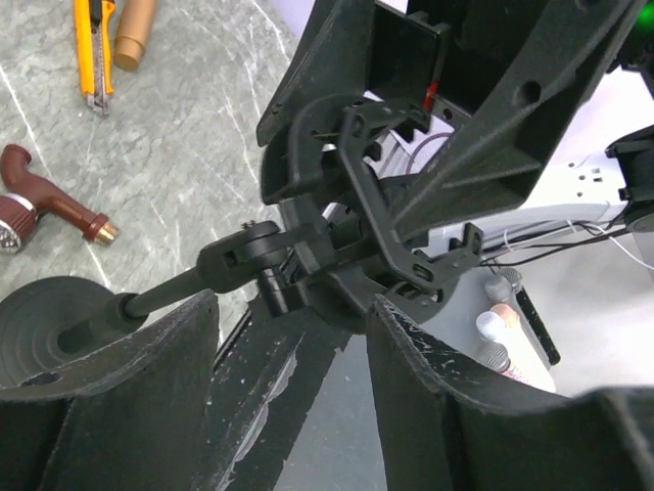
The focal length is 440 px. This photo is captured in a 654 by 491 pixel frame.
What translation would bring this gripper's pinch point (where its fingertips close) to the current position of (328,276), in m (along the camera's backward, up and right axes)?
(-0.019, 0.007, 0.012)

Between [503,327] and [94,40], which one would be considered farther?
[503,327]

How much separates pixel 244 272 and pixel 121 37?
1.307 feet

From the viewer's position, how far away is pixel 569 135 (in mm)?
652

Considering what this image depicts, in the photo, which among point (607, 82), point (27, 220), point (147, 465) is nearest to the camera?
point (147, 465)

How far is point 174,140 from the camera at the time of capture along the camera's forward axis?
472 mm

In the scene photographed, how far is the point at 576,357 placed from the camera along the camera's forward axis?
111.9 cm

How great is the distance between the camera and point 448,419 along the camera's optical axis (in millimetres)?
62

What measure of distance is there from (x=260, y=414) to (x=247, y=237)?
0.330 metres

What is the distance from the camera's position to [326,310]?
6.89 inches

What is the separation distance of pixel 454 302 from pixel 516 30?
0.613 metres

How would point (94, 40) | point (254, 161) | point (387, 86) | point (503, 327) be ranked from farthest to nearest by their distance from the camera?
1. point (503, 327)
2. point (254, 161)
3. point (94, 40)
4. point (387, 86)

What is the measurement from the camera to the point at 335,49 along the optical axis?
0.215m

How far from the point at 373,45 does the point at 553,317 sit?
1042mm

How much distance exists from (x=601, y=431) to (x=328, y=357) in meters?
0.500

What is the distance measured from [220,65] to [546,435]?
1.933 ft

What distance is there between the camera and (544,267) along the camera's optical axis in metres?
1.022

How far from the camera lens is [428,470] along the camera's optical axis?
0.072 m

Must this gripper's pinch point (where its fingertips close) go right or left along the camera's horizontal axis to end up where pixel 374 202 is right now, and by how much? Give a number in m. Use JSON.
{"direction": "right", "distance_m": 0.030}

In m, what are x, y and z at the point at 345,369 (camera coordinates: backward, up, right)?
(-0.536, -0.151, 0.022)

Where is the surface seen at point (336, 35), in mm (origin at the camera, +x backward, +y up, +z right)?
(-211, 100, 4)

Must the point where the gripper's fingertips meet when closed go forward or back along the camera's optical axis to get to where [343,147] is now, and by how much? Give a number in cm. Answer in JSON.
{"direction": "forward", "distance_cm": 2.5}

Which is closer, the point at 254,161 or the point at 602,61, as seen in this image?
the point at 602,61

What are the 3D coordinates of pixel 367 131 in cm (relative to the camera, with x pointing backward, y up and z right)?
(-18.2, 4.7, 1.6)

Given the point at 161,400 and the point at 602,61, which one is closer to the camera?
the point at 161,400

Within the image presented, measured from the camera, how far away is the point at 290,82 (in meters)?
0.210

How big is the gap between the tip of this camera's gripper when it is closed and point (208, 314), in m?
0.030
